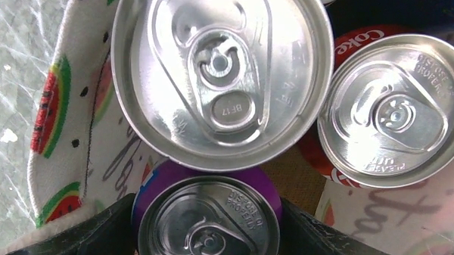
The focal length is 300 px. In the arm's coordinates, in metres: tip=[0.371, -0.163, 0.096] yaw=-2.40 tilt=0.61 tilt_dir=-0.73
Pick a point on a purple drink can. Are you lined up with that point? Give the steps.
Purple drink can: pixel (208, 240)
Spot straight below the gripper: (213, 202)
Offset right in the picture ≈ 0.001 m
Offset up in the picture ≈ -0.002 m
Picture right, in the arm's axes = (cos(yaw), sin(yaw)) = (cos(-2.40), sin(-2.40)) = (-0.737, -0.675)
Picture up, in the arm's axes = (-sin(yaw), cos(yaw)) = (0.675, -0.737)
Move = offset right · picture right + offset up · picture up = 0.001 · (-0.737, -0.675) + (-0.002) · (0.675, -0.737) = (-0.002, 0.001) m
Target = tip + move = (0.371, -0.163) + (-0.002, 0.001) = (0.369, -0.162) m
Distance to move = √((-0.002)² + 0.001²) = 0.002 m
Lined up (within 0.02 m)? 0.002 < 0.02, so yes
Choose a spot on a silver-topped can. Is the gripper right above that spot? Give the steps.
Silver-topped can: pixel (219, 66)
Spot straight below the gripper: (213, 202)
Offset right in the picture ≈ 0.007 m
Offset up in the picture ≈ 0.060 m
Picture right, in the arm's axes = (cos(yaw), sin(yaw)) = (cos(-2.40), sin(-2.40)) = (-0.737, -0.675)
Picture up, in the arm's axes = (-sin(yaw), cos(yaw)) = (0.675, -0.737)
Move = offset right · picture right + offset up · picture up = 0.007 · (-0.737, -0.675) + 0.060 · (0.675, -0.737) = (0.035, -0.049) m
Target = tip + move = (0.371, -0.163) + (0.035, -0.049) = (0.406, -0.212) m
Distance to move = √(0.035² + (-0.049)²) = 0.060 m
Lined up (within 0.02 m)? 0.060 ≥ 0.02, so no
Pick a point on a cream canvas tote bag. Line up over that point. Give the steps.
Cream canvas tote bag: pixel (64, 133)
Spot straight below the gripper: (213, 202)
Offset right in the picture ≈ -0.043 m
Offset up in the picture ≈ 0.042 m
Picture right, in the arm's axes = (cos(yaw), sin(yaw)) = (cos(-2.40), sin(-2.40)) = (-0.737, -0.675)
Picture up, in the arm's axes = (-sin(yaw), cos(yaw)) = (0.675, -0.737)
Move = offset right · picture right + offset up · picture up = -0.043 · (-0.737, -0.675) + 0.042 · (0.675, -0.737) = (0.060, -0.002) m
Target = tip + move = (0.371, -0.163) + (0.060, -0.002) = (0.431, -0.165) m
Distance to move = √(0.060² + (-0.002)²) = 0.060 m
Lined up to begin with (within 0.02 m)? 0.060 ≥ 0.02, so no
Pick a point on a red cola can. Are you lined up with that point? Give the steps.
Red cola can: pixel (386, 114)
Spot straight below the gripper: (213, 202)
Offset right in the picture ≈ 0.062 m
Offset up in the picture ≈ 0.047 m
Picture right, in the arm's axes = (cos(yaw), sin(yaw)) = (cos(-2.40), sin(-2.40)) = (-0.737, -0.675)
Picture up, in the arm's axes = (-sin(yaw), cos(yaw)) = (0.675, -0.737)
Move = offset right · picture right + offset up · picture up = 0.062 · (-0.737, -0.675) + 0.047 · (0.675, -0.737) = (-0.014, -0.076) m
Target = tip + move = (0.371, -0.163) + (-0.014, -0.076) = (0.357, -0.239) m
Distance to move = √((-0.014)² + (-0.076)²) = 0.077 m
Lined up (within 0.02 m)? 0.077 ≥ 0.02, so no
